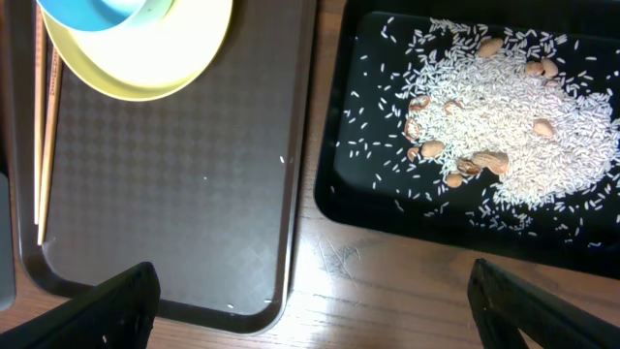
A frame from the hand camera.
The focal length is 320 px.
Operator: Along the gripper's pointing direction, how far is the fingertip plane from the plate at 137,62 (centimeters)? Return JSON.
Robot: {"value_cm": 24.4}
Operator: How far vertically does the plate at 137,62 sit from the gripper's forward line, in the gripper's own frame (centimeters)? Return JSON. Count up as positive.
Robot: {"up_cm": 4.3}
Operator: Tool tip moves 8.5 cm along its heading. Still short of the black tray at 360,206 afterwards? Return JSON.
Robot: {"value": true}
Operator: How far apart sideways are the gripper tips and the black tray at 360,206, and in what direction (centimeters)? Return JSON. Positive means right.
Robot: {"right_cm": 4.8}
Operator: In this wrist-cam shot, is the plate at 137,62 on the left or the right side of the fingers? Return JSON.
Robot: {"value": "left"}
